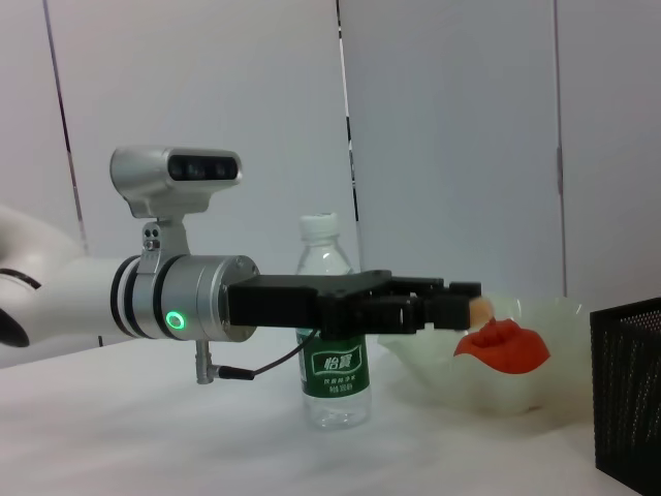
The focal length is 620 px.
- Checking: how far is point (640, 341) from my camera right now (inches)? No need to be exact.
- 15 inches, roughly.
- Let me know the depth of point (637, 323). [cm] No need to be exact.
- Estimated at 42 centimeters.
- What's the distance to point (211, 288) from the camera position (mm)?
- It's about 388 millimeters away.
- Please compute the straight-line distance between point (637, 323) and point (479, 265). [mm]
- That's roughly 351 millimeters.
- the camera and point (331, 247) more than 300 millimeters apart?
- Yep.
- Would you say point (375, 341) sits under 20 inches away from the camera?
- Nope.
